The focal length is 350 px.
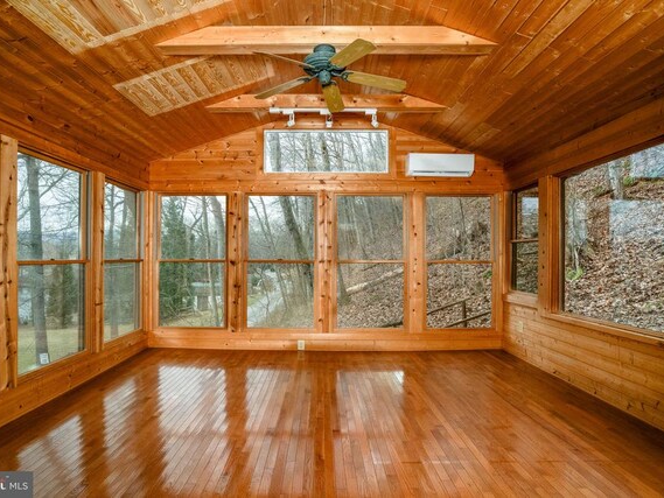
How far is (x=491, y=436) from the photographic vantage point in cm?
268

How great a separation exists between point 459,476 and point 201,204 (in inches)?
178

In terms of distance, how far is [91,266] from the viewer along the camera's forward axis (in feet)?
12.8

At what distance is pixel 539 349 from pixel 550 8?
363cm

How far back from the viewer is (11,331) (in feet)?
9.30

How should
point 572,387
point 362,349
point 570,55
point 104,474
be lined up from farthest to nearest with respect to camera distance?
point 362,349 > point 572,387 > point 570,55 > point 104,474

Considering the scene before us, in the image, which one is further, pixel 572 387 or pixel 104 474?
pixel 572 387

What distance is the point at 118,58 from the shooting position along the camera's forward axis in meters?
2.74

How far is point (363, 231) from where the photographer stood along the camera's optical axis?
17.0 ft

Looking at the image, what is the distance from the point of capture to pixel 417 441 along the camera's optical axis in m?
2.59

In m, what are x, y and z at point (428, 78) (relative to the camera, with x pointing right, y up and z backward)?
(0.98, 1.73, -3.56)

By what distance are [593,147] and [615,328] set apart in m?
1.76

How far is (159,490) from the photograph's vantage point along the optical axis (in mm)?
2022

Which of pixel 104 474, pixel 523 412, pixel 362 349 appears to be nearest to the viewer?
pixel 104 474

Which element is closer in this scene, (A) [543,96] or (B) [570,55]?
(B) [570,55]

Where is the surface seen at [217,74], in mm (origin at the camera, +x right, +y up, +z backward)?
(-1130, 1724, -3422)

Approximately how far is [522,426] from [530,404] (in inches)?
21.0

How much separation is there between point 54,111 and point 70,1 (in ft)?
4.65

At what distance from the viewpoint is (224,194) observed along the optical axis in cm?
511

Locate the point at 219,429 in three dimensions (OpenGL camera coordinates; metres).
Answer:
(-0.88, -1.42, -2.73)

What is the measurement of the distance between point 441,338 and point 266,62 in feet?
13.8

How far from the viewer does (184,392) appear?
346 cm

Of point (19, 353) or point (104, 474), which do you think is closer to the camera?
point (104, 474)
